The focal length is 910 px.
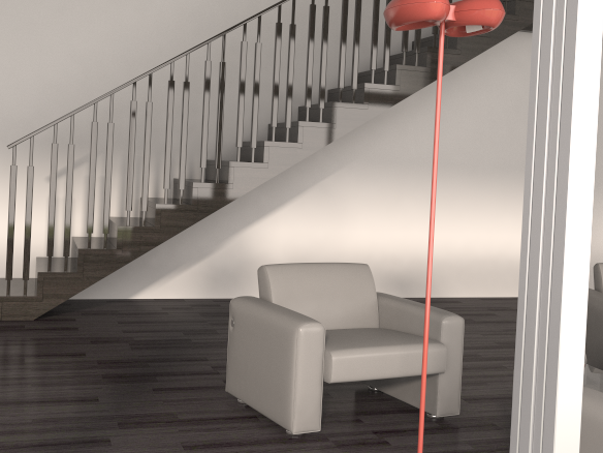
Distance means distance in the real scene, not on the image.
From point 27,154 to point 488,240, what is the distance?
440cm

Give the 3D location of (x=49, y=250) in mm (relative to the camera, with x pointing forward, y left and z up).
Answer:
(6955, 1852, -173)

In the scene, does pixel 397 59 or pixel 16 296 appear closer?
pixel 16 296

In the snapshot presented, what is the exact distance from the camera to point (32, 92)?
777 centimetres

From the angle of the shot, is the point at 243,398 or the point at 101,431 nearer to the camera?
the point at 101,431

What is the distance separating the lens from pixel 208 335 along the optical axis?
21.7 feet

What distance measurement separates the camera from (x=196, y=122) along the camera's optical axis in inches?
322

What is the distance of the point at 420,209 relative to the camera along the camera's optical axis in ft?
29.0

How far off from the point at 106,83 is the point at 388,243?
2.97 metres

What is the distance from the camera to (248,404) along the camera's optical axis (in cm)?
466

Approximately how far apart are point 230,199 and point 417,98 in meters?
2.43

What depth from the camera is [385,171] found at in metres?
8.70

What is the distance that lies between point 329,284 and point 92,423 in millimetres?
1381

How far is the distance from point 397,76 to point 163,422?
4093 millimetres

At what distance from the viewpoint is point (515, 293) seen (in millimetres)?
9205

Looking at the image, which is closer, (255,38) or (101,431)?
(101,431)

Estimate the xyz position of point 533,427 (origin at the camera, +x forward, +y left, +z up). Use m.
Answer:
(1.71, -0.44, -0.38)

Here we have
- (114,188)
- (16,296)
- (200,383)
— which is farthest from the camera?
(114,188)

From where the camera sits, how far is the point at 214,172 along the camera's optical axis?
308 inches

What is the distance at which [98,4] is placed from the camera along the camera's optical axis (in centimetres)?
786

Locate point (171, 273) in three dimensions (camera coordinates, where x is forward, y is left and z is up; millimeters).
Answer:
(8217, 1132, -409)

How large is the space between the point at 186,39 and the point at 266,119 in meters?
1.00

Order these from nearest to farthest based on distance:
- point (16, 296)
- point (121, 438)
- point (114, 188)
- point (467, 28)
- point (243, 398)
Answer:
point (467, 28) → point (121, 438) → point (243, 398) → point (16, 296) → point (114, 188)
